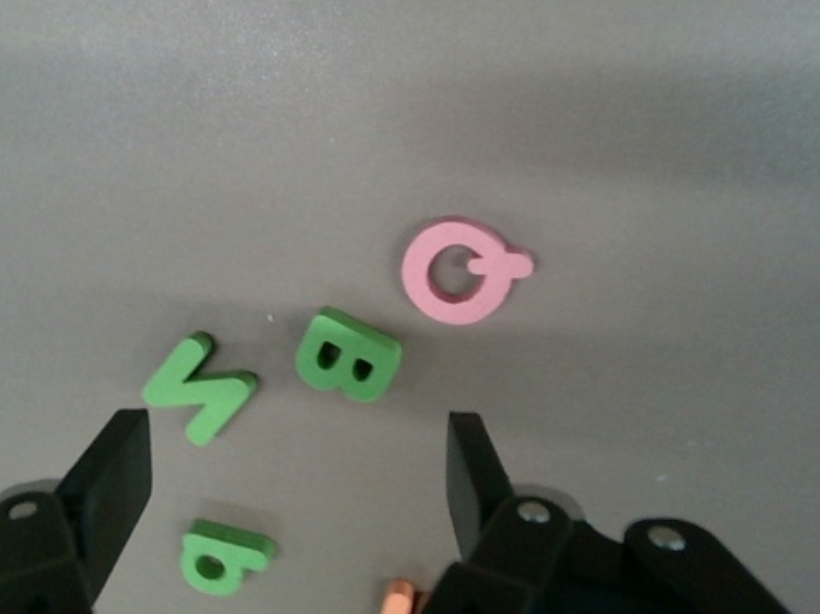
Operator: Estimate the camera's range to the letters. Round it. Tell me briefly.
Robot: Estimated at 9 in.
Operator: Does the end effector have to travel left to line up with the letters? Answer yes or no.
Robot: No.
